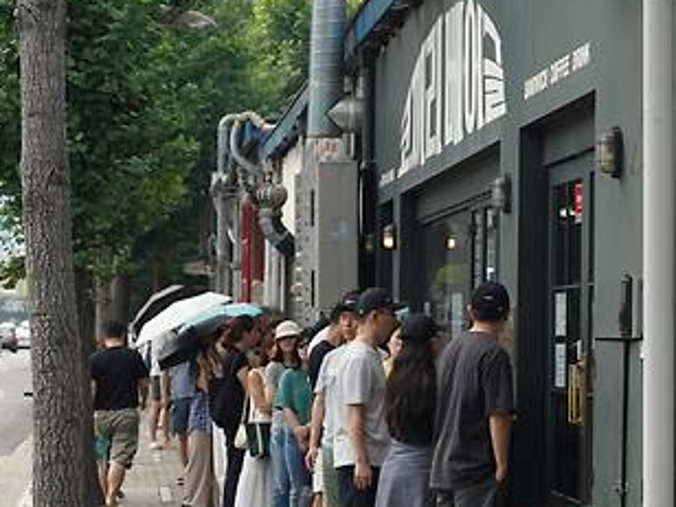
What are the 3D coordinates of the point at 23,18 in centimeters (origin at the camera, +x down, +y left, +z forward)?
(-92, 123, 752)

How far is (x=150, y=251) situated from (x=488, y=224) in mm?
37977

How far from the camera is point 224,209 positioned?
143 feet

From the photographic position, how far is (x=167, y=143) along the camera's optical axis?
16341mm

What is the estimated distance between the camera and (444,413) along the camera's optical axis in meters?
10.2

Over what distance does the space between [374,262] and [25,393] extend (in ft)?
113

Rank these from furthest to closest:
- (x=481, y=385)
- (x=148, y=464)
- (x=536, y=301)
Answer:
(x=148, y=464), (x=536, y=301), (x=481, y=385)

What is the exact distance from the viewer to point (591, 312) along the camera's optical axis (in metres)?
10.5

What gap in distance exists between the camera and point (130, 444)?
1786 cm

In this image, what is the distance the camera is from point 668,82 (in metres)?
8.25

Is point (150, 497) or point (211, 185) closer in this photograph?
point (150, 497)

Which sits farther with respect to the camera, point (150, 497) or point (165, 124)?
point (150, 497)

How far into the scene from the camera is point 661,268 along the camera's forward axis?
27.1 feet

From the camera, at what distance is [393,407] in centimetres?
1064

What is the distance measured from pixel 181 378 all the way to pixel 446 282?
4.52m

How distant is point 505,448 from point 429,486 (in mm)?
892

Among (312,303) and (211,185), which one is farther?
(211,185)

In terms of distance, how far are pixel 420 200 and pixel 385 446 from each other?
6.59 m

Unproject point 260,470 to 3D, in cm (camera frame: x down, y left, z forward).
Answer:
(183, 66, 1610)

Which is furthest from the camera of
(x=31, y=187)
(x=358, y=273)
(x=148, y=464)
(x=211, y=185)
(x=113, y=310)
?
(x=211, y=185)

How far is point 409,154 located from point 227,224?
85.1ft

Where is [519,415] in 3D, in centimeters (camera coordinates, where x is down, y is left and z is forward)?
(103, -115, 1206)

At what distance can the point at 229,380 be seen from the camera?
1657 cm
